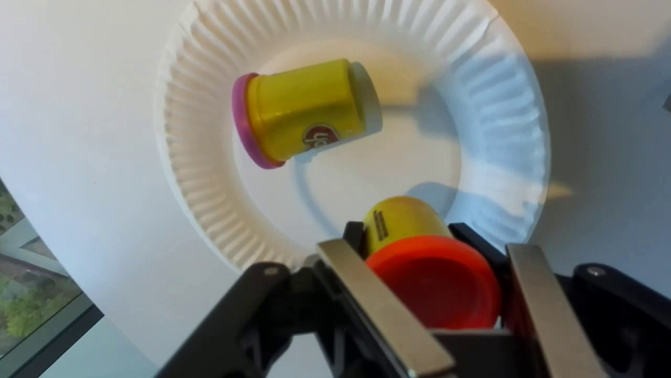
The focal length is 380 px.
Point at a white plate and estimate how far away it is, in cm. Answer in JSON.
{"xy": [436, 49], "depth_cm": 18.1}
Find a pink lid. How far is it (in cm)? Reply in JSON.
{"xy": [248, 139], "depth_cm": 18.1}
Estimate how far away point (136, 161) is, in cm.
28.4
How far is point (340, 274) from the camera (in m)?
0.11
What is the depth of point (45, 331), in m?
1.38
